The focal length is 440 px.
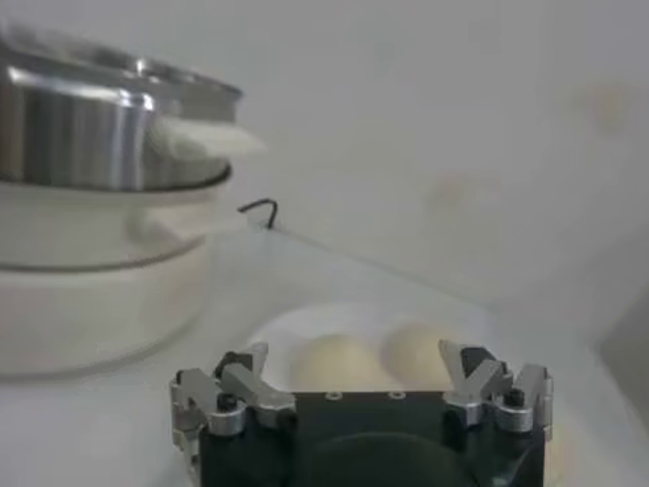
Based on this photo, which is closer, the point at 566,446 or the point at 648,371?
the point at 566,446

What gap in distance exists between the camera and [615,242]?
1.842 ft

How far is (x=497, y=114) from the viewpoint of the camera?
57.5cm

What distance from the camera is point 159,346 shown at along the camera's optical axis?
349 millimetres

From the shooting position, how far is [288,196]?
69.9cm

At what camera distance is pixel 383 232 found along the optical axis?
0.663 metres

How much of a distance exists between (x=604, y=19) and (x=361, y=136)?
329 millimetres

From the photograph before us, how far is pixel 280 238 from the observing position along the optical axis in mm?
598

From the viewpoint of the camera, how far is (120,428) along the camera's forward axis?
0.278 metres

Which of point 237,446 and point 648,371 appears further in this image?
point 648,371

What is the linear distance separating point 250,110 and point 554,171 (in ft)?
1.483

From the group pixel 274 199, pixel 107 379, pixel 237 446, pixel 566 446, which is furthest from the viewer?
pixel 274 199

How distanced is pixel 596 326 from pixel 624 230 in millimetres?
137

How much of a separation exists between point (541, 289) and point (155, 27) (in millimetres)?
719

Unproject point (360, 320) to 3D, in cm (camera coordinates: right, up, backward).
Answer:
(3.8, -8.3, -46.6)

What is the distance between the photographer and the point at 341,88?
63.4 centimetres

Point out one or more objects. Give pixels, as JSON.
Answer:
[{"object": "steamer", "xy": [42, 134]}]

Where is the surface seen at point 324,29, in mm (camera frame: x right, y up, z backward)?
(0, 301, -618)
